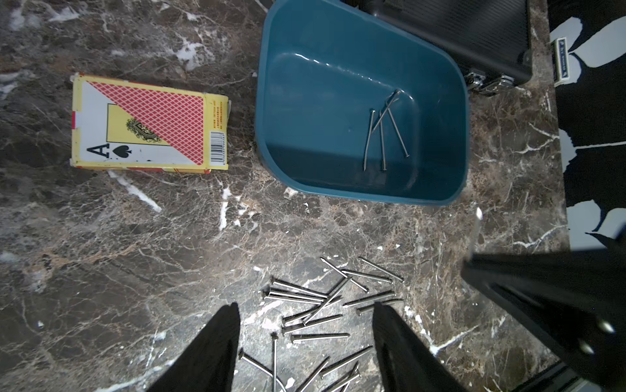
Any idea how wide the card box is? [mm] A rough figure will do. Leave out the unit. 65
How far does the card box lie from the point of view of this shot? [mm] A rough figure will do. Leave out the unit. 180
